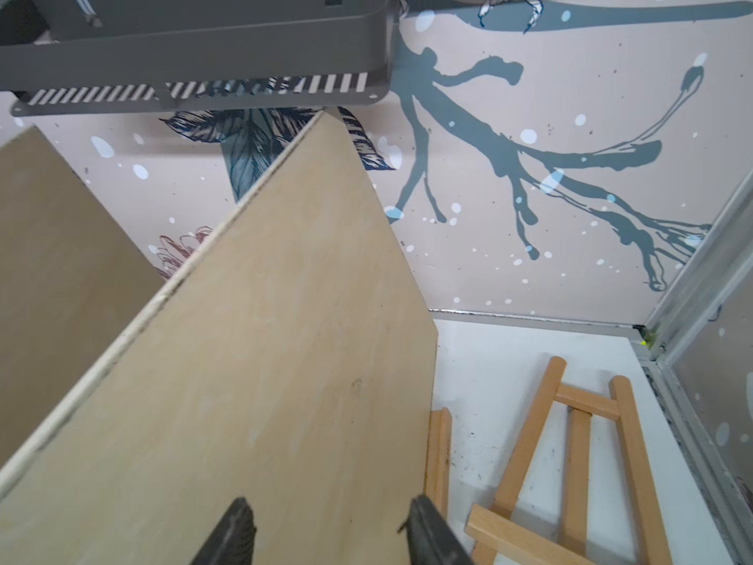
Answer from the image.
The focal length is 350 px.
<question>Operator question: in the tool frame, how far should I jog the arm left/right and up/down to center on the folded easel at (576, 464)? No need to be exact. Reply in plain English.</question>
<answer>To center the folded easel at (576, 464) on the tool axis, the gripper moves 11 inches right and 9 inches down.</answer>
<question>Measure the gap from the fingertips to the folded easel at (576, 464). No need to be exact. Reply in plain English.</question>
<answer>The distance separating the folded easel at (576, 464) from the fingertips is 16 inches.</answer>
